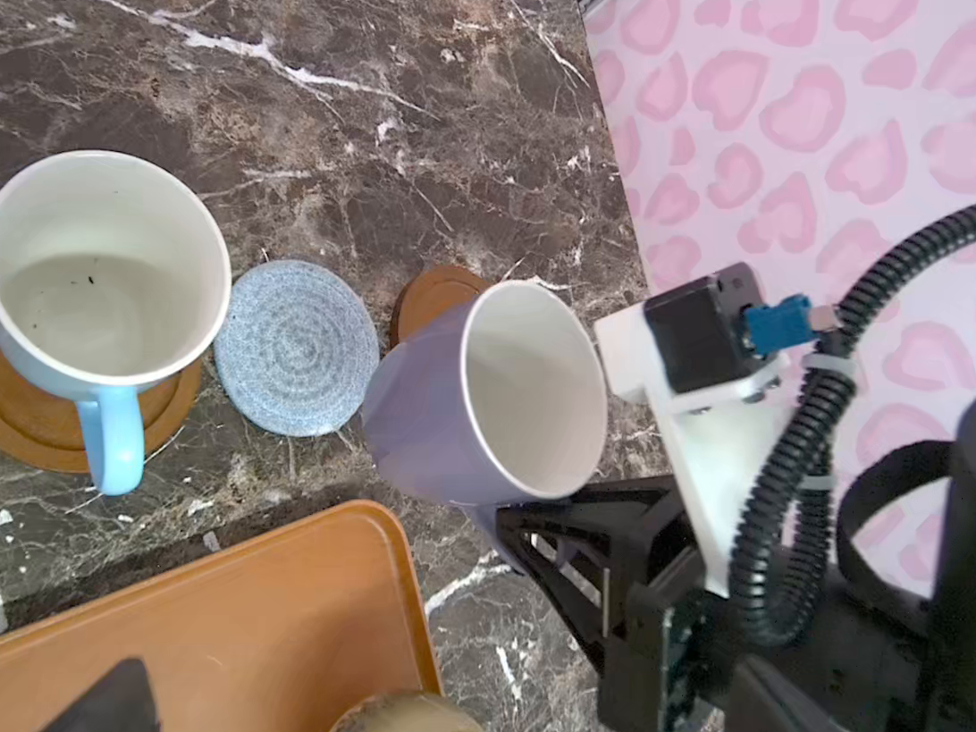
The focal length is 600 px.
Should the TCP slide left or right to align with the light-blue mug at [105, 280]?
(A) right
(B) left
B
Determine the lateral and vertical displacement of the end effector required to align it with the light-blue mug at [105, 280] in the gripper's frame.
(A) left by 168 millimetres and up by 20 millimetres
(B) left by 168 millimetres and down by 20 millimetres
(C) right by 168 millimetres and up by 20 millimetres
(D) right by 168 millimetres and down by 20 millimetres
B
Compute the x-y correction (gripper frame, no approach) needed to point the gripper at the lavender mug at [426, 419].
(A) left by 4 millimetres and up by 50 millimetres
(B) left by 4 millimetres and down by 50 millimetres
B
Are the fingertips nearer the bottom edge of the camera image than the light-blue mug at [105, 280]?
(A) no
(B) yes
B
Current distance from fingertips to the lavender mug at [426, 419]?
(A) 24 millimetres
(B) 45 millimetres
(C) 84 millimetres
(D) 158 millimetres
D
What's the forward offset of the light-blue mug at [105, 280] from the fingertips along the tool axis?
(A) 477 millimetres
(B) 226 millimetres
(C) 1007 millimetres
B
